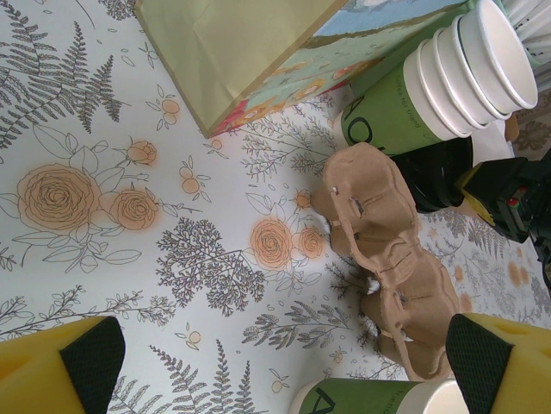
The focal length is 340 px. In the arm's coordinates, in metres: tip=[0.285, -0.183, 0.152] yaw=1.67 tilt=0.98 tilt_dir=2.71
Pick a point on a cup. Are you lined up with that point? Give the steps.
Cup: pixel (379, 401)
Spot straight below the gripper: (143, 331)
Offset right in the picture ≈ 0.111 m
Offset up in the picture ≈ -0.039 m
Picture right, in the arm's axes = (cos(yaw), sin(yaw)) = (cos(1.67), sin(1.67)) = (-0.099, 0.995)
Picture up, in the arm's axes = (-sin(yaw), cos(yaw)) = (-0.995, -0.099)
Move = offset right · picture right + offset up · picture up = 0.111 · (-0.099, 0.995) + (-0.039) · (-0.995, -0.099) = (0.028, 0.114) m
Goal = tip + move = (0.285, -0.183) + (0.028, 0.114) = (0.313, -0.069) m
Distance to move = √(0.028² + 0.114²) = 0.117 m
Lined up (within 0.02 m)? 0.117 ≥ 0.02, so no
